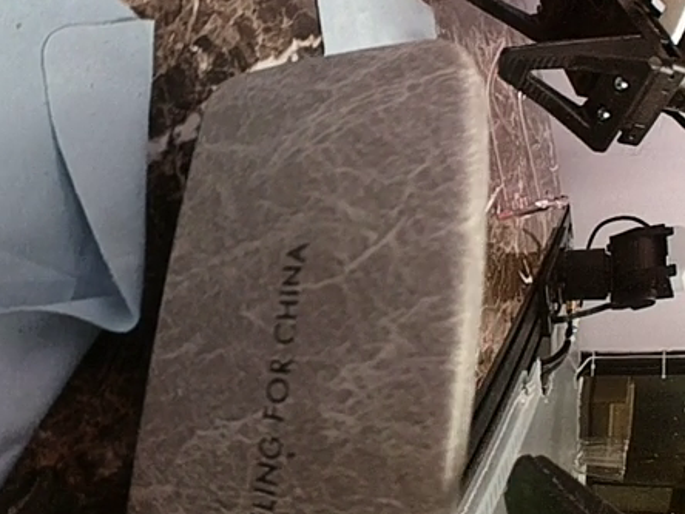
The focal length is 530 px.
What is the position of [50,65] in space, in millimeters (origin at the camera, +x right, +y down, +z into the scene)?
(-67, -44, 103)

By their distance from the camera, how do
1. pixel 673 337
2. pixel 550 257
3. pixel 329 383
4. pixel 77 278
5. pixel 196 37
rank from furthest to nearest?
1. pixel 673 337
2. pixel 550 257
3. pixel 196 37
4. pixel 77 278
5. pixel 329 383

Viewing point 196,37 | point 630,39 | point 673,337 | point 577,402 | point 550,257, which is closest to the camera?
point 196,37

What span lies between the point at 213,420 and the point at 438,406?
4.2 centimetres

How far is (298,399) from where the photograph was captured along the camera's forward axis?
0.090 metres

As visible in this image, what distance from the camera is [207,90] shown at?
15.0 centimetres

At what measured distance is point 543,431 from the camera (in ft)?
1.892

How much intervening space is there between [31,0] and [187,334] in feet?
0.280

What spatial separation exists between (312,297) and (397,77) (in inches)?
1.80

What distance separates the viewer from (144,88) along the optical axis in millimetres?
124

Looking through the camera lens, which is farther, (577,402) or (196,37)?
(577,402)

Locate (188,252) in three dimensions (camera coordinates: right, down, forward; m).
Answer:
(-0.032, -0.001, 0.109)

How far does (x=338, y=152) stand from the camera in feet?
0.331

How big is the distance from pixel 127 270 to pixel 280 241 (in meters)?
0.038

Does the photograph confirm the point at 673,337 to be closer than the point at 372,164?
No

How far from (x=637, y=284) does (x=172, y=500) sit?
1.848 ft

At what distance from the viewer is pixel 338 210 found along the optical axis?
98 millimetres

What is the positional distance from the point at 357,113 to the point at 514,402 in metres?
0.398

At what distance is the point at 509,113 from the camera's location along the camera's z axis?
47.2 centimetres

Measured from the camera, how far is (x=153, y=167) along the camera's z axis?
5.22 inches

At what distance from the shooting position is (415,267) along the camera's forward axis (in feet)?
0.291

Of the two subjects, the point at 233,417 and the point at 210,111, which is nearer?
the point at 233,417

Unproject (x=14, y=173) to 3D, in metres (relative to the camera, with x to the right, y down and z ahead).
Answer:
(-0.070, -0.017, 0.097)
